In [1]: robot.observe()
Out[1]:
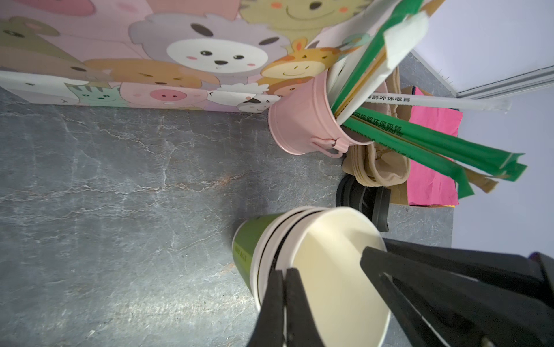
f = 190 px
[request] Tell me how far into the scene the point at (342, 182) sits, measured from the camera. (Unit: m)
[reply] roughly 0.335 m
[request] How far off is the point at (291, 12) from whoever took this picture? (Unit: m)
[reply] roughly 0.074 m
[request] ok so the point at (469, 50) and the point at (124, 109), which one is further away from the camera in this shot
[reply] the point at (469, 50)
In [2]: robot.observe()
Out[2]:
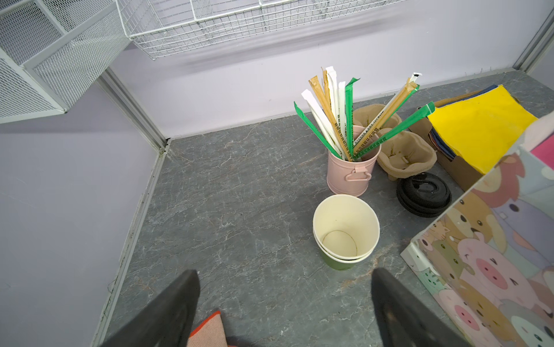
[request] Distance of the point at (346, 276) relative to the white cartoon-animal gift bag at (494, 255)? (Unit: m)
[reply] roughly 0.206 m
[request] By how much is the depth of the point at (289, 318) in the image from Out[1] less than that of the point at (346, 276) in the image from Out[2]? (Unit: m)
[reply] 0.280 m
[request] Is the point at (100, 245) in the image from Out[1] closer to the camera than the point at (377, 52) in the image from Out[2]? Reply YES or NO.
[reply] YES
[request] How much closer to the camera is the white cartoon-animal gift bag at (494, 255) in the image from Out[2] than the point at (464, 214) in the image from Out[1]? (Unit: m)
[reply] 0.382 m
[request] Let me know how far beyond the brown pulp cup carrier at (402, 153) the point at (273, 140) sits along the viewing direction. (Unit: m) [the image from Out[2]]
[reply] roughly 0.126 m
